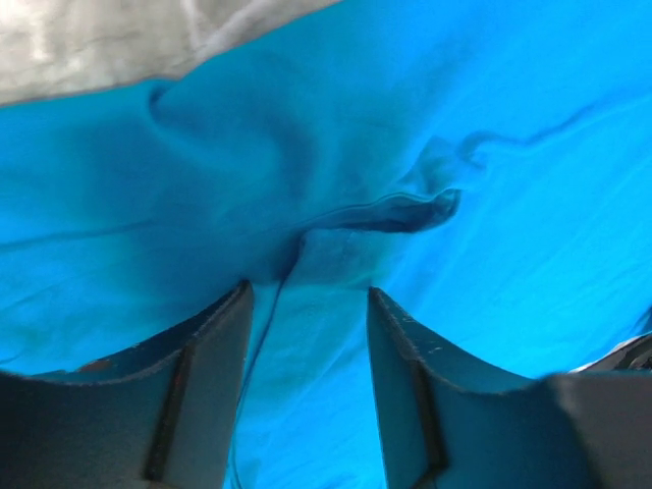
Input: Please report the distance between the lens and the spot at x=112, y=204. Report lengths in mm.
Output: 110mm
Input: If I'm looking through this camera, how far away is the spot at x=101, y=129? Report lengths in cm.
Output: 9.9cm
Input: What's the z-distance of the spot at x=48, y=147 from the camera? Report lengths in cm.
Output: 9.6cm
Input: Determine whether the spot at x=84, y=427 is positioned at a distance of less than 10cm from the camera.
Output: Yep
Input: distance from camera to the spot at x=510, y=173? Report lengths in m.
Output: 0.177m
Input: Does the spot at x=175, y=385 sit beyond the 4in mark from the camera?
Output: Nope
